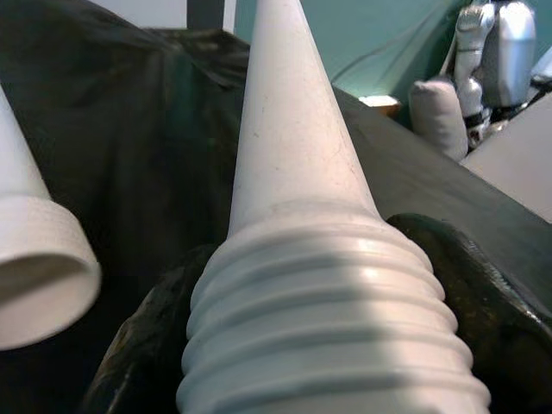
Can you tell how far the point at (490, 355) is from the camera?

roughly 6.0 centimeters

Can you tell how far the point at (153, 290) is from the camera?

roughly 7.0 centimeters

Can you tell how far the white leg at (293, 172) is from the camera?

roughly 7.6 centimeters

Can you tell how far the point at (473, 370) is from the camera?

roughly 6.2 centimeters

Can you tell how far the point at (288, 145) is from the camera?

roughly 8.4 centimeters

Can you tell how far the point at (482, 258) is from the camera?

roughly 6.6 centimeters

